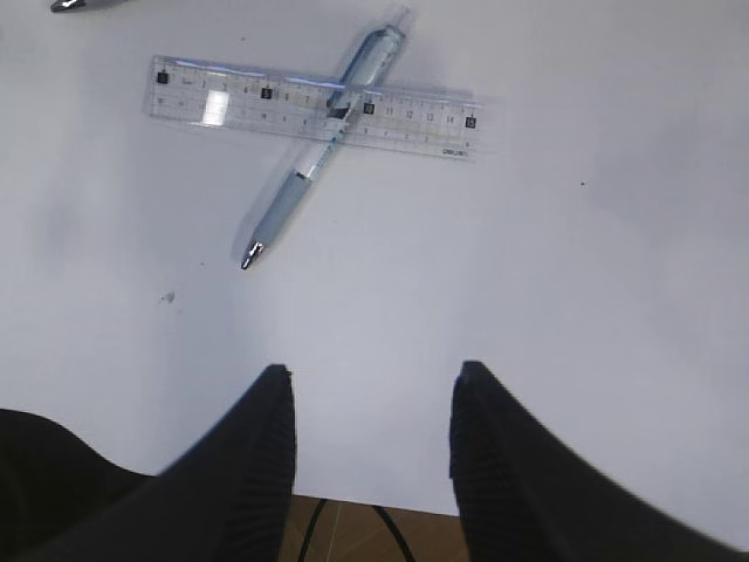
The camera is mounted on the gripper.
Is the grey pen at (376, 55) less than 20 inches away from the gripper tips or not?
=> Yes
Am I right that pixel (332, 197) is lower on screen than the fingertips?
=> No.
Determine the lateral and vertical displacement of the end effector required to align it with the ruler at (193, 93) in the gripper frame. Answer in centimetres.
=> The sideways and vertical offset from the gripper's axis to the ruler at (193, 93) is 8.1 centimetres to the left and 3.1 centimetres up.
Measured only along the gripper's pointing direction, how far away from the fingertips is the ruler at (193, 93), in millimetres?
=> 188 millimetres or so.
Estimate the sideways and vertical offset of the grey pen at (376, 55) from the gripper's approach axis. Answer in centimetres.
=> The gripper should go 0.6 centimetres to the right and 4.7 centimetres up.
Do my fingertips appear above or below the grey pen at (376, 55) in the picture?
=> In the picture, the fingertips are below the grey pen at (376, 55).
